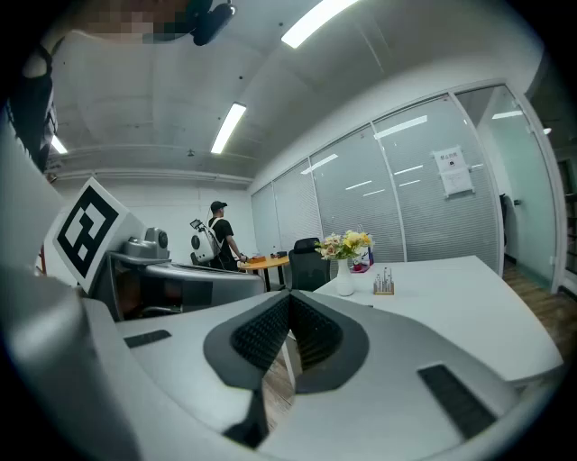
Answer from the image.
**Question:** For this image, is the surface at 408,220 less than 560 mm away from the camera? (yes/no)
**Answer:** No.

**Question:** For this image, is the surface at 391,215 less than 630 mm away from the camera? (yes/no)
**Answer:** No.

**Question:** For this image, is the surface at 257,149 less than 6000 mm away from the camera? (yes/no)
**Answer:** Yes.

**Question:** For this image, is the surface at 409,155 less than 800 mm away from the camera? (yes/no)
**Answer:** No.

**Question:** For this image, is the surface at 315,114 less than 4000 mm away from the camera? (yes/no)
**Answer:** Yes.

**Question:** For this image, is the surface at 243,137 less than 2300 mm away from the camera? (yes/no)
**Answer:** No.

